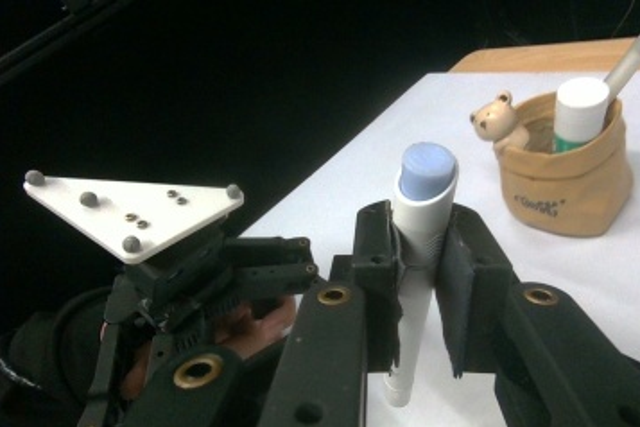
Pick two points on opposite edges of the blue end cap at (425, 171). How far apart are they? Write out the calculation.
True span ≈ 1.1 cm
Opposite edges: (402, 171), (454, 171)
Span in pixels = 454 - 402 = 52 px
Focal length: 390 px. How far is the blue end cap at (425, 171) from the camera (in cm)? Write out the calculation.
Depth = focal length × true span / span in pixels = 390 × 1.1 / 52 = 8.3 cm
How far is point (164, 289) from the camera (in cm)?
19.2
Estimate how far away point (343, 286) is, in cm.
7.2
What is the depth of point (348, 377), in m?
0.052
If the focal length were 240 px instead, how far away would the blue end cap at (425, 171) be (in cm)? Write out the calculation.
Depth = focal length × true span / span in pixels = 240 × 1.1 / 52 = 5.1 cm
